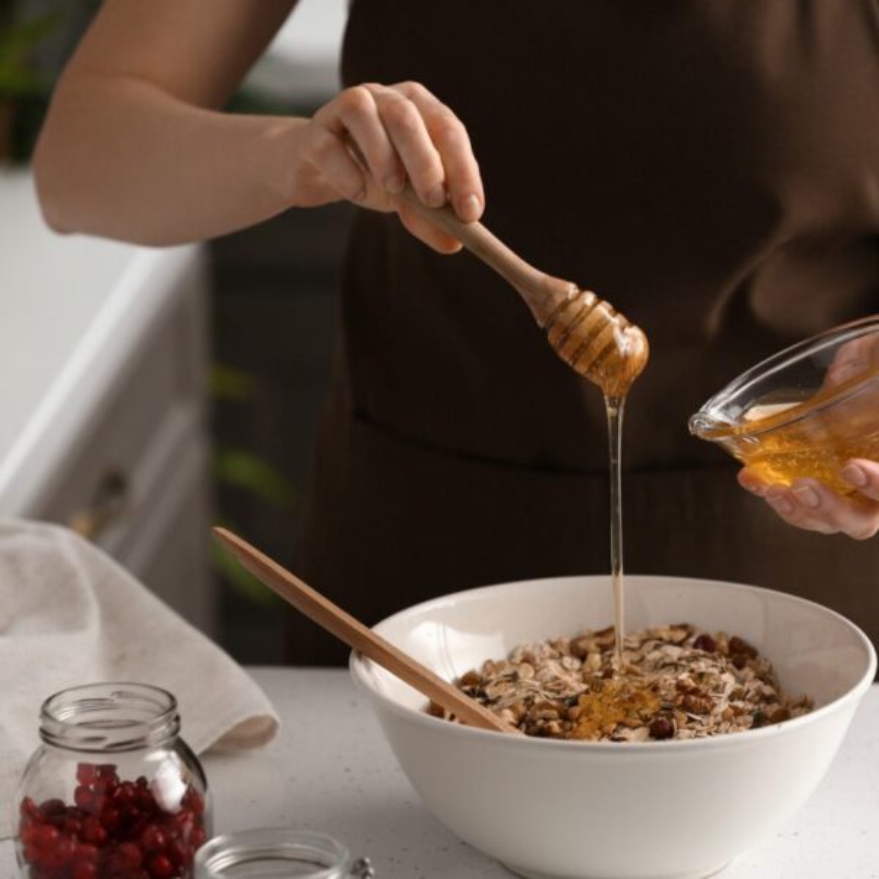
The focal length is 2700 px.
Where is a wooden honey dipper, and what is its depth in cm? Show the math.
Pixel: (555, 306)
Opposite edges: (406, 189), (638, 374)
Apparent span = √((638 - 406)² + (374 - 189)²) = 297 px
Real span ≈ 13.7 cm
Depth = focal length · real span / apparent span = 2700 · 13.7 / 297 = 124.5 cm
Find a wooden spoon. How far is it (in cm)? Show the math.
Pixel: (361, 636)
Opposite edges: (214, 533), (516, 730)
Apparent span = √((516 - 214)² + (730 - 533)²) = 361 px
Real span ≈ 16.3 cm
Depth = focal length · real span / apparent span = 2700 · 16.3 / 361 = 121.9 cm
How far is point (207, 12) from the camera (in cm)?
158.1
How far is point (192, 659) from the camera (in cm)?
137.9
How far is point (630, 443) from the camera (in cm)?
152.2
